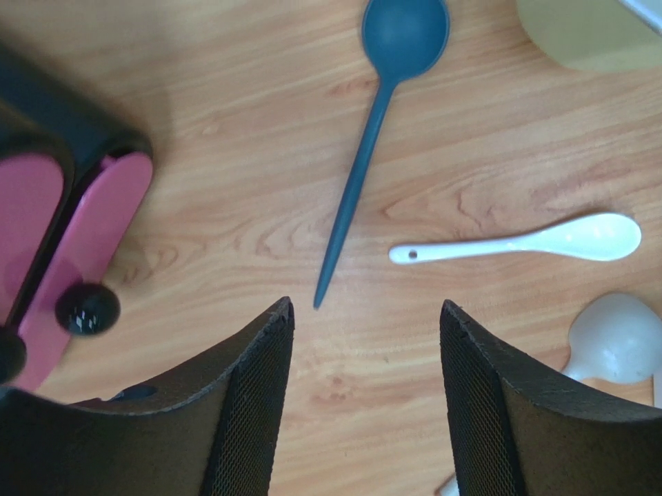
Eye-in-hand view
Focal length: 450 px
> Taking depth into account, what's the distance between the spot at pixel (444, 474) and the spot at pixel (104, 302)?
about 229 mm
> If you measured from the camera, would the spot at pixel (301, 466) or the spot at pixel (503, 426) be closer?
the spot at pixel (503, 426)
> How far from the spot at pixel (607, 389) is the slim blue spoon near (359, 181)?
about 190 mm
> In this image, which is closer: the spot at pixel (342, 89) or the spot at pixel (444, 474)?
the spot at pixel (342, 89)
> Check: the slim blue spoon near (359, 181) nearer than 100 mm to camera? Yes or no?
no
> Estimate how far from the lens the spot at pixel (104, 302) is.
about 247 mm
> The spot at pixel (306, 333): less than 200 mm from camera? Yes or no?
no
